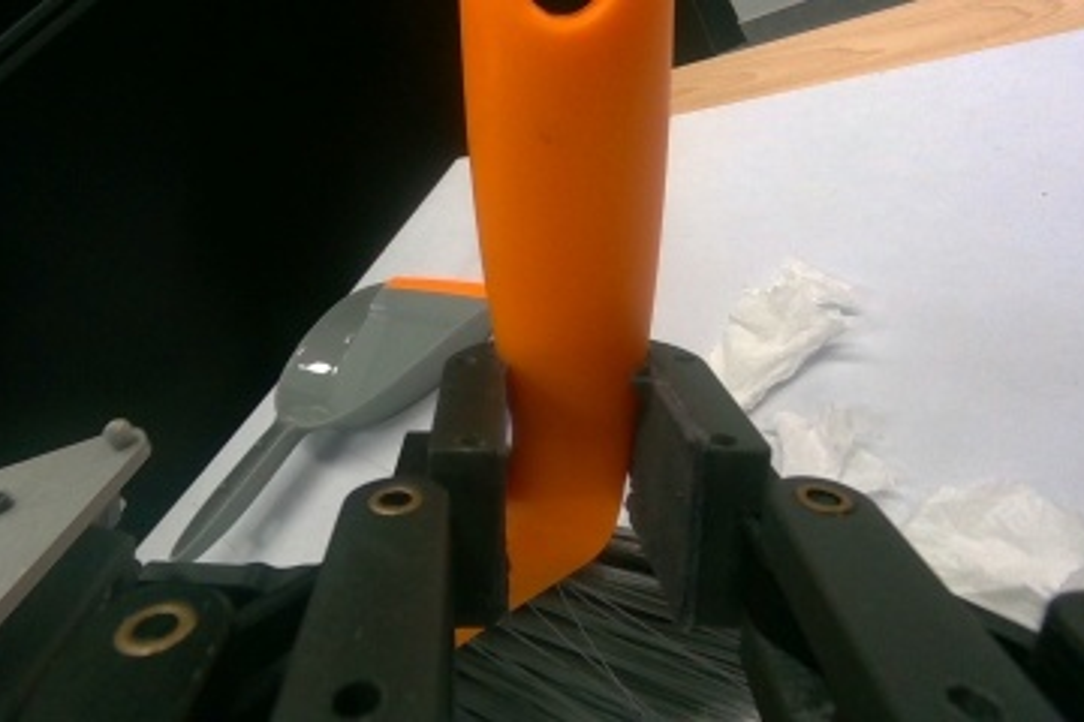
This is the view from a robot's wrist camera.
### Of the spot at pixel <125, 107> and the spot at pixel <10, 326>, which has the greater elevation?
spot at pixel <125, 107>

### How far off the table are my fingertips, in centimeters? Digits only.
13

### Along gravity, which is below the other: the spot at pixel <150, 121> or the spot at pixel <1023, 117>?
spot at pixel <1023, 117>

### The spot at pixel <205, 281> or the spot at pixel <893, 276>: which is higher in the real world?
spot at pixel <205, 281>

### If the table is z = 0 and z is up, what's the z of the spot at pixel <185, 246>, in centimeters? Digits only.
12

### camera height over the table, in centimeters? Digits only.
20

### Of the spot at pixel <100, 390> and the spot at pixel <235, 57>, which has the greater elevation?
spot at pixel <235, 57>

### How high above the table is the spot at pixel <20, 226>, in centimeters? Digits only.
21

